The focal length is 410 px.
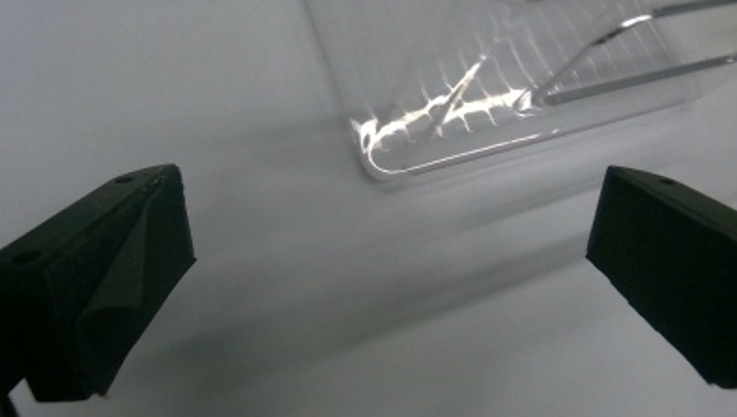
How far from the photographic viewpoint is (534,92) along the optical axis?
0.498 feet

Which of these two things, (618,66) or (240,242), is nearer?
(240,242)

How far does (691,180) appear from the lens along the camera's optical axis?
0.156 meters

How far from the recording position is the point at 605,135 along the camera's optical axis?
0.503 feet

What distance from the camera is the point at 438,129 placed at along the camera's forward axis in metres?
0.138

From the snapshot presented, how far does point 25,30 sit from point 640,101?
21.6 centimetres

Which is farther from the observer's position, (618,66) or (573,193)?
(618,66)

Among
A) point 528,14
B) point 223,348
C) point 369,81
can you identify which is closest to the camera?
point 223,348

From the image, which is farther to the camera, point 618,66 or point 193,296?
point 618,66

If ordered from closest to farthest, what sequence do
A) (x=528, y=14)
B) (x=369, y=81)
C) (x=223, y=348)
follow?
(x=223, y=348) → (x=369, y=81) → (x=528, y=14)

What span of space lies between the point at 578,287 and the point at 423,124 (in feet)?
0.243

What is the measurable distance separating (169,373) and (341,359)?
0.141ft

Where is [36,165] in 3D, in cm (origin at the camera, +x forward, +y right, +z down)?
(10.8, -8.9, -1.2)

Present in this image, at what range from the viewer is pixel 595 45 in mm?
166

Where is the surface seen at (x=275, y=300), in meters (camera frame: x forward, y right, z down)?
(0.111, -0.025, 0.025)

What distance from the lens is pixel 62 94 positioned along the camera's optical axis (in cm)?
11.5

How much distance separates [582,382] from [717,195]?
0.098 metres

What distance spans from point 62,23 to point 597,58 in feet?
0.627

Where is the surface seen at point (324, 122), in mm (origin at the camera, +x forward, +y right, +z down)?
(130, -14, -28)

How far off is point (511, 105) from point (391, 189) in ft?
0.193

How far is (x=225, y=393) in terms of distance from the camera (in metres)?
0.102

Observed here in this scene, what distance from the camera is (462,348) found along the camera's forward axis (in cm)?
11.8

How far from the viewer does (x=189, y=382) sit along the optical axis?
0.101 meters
